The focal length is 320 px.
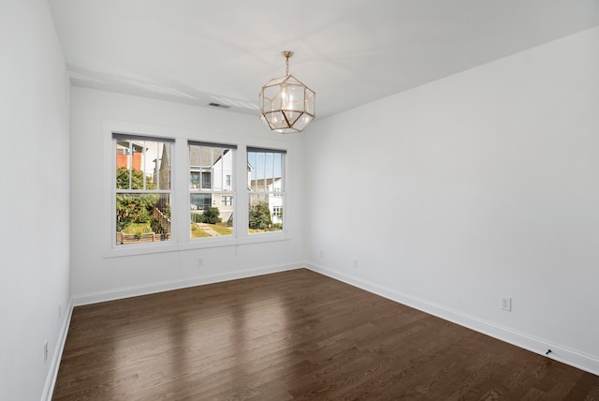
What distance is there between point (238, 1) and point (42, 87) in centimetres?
142

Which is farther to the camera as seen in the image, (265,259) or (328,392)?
(265,259)

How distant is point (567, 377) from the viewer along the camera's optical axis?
247cm

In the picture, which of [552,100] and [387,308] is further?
[387,308]

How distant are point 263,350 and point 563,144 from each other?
316 centimetres

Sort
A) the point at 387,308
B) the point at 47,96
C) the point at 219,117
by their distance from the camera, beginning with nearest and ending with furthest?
the point at 47,96
the point at 387,308
the point at 219,117

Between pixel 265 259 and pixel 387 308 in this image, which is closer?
pixel 387 308

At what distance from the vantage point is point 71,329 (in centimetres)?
323

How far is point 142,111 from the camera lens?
432 centimetres

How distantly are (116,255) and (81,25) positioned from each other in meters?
2.75

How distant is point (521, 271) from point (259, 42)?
3.17m

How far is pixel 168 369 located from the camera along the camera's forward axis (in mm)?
2525

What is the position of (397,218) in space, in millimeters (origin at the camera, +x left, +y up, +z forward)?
(-1287, -240, 4168)

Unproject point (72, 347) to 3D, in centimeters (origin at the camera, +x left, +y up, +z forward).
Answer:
(205, -133, 287)

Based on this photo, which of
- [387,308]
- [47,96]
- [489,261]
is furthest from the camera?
[387,308]

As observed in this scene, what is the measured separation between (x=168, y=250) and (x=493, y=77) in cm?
450

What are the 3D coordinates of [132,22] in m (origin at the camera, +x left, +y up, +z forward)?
(1.31, 1.39, 2.47)

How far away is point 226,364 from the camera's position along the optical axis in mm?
2594

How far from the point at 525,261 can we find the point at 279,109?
265cm

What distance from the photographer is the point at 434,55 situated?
9.99 feet

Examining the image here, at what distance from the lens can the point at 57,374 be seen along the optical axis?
2439 millimetres

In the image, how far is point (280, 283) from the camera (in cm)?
486

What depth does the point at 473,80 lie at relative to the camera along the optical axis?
332 centimetres
